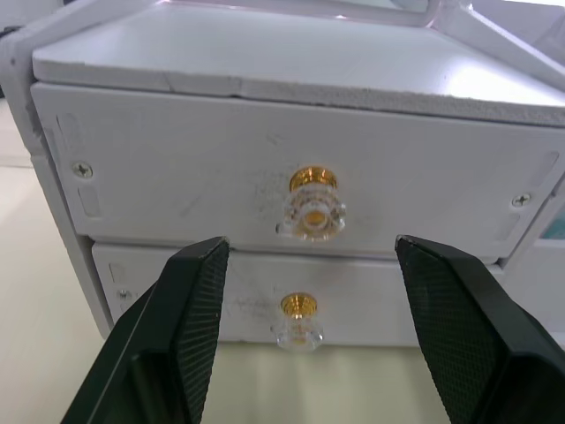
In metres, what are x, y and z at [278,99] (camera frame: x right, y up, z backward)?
(-0.001, 0.027, -0.083)

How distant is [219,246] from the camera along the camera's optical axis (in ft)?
0.280

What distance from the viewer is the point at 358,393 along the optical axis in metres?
0.139

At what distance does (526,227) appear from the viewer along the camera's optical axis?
0.360 ft

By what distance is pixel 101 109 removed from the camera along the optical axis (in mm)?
84

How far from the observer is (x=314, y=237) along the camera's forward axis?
10.1cm

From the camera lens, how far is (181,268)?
0.071 meters

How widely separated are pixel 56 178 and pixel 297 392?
0.115 m

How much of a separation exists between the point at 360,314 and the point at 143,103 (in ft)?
0.337

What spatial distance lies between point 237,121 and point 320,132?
2.1 cm

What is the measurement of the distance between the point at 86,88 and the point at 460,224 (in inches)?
4.29

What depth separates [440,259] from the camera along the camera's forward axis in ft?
0.243

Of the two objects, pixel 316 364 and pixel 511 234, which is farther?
pixel 316 364

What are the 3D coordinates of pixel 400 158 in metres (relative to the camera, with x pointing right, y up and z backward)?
(0.031, 0.014, -0.092)

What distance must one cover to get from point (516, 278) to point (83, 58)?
0.159 meters

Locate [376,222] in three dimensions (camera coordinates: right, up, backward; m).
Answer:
(0.028, -0.003, -0.105)

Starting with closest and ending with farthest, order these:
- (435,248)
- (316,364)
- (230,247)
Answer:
(435,248)
(230,247)
(316,364)

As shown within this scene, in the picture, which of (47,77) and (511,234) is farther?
(511,234)

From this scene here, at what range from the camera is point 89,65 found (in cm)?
7.9

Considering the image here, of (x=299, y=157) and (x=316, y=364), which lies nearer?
(x=299, y=157)

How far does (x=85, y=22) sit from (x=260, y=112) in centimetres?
6.9

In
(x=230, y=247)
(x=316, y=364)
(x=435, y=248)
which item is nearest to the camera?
(x=435, y=248)

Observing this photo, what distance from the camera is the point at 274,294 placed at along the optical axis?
12.3 centimetres
